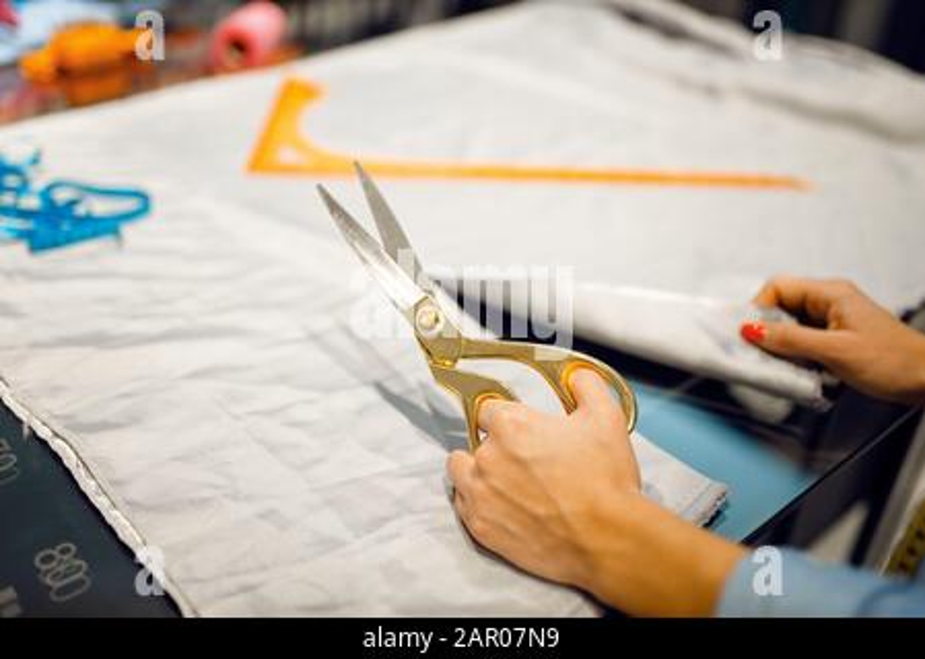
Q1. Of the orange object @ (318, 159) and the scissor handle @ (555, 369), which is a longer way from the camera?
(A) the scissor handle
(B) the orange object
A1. (B) the orange object

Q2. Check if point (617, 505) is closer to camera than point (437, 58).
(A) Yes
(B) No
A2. (A) Yes

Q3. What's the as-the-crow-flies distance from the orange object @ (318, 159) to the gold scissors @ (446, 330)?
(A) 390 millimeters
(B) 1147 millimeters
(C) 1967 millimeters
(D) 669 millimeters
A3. (A) 390 millimeters

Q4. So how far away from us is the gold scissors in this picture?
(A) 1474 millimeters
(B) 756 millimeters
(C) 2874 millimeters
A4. (B) 756 millimeters

